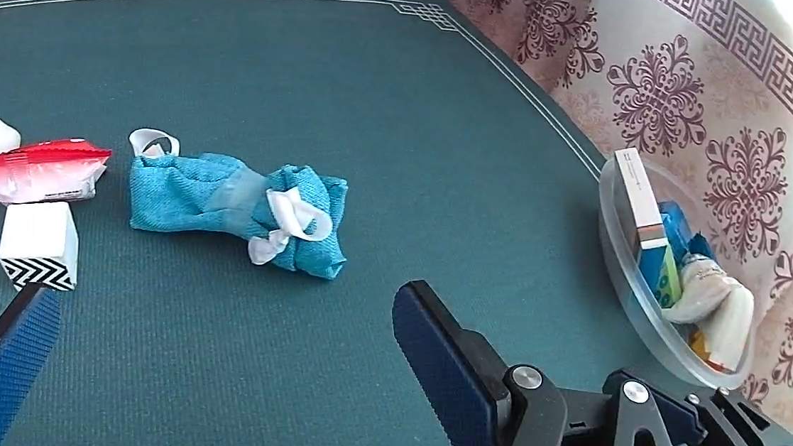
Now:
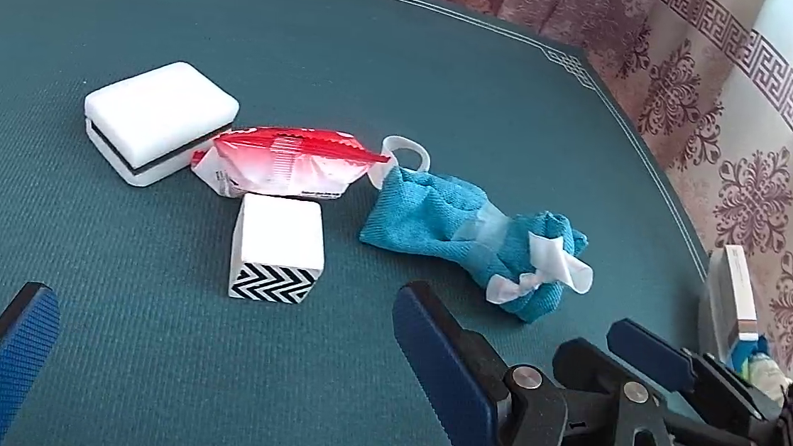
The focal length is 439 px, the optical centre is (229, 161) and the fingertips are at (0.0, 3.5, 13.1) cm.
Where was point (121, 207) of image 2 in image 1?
out of view
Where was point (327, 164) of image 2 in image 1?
[61, 168]
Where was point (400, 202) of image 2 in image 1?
[142, 186]
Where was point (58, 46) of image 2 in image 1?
out of view
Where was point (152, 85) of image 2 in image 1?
out of view
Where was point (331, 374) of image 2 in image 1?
[102, 347]
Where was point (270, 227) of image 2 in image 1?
[23, 228]
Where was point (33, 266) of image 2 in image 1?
out of view
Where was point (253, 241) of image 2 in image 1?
[7, 241]
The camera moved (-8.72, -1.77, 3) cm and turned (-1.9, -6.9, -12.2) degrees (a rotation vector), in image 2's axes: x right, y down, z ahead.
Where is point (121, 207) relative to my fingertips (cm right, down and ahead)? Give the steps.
Match in image 1: out of view, so can't triangulate
Depth by eye ≈ 18.8 cm
Right of the camera = (x - centre x) * depth / focal length = (121 - 229) * 18.8 / 439 = -4.6 cm
Down from the camera = (y - centre y) * depth / focal length = (207 - 161) * 18.8 / 439 = 2.0 cm
From the fingertips = (right, down, depth) - fingertips = (-4.6, 2.0, 18.8) - (0.0, 3.5, 13.1) = (-4.6, -1.5, 5.7) cm
Between the fingers? no
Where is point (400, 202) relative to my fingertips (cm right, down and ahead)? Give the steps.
Match in image 1: (142, 186)
Lens distortion: small
Corrected for the turn = (142, 186) rotated by (1.9, 6.9, 12.2) degrees = (194, 158)
Parallax in x = 194 - 400 = -206 px
Pixels from centre = 194 - 229 = -35 px
Depth = (focal length * move right - pixels from centre * move ahead) / parallax = (439 * (-8.72) - (-35) * 3) / (-206) = (-3828.08 - (-105)) / (-206) = -3723.08 / (-206) = 18.1 cm
Right of the camera ≈ 7.5 cm
Down from the camera ≈ 1.8 cm
From the fingertips = (right, down, depth) - fingertips = (7.5, 1.8, 18.1) - (0.0, 3.5, 13.1) = (7.5, -1.7, 5.0) cm
Between the fingers? no
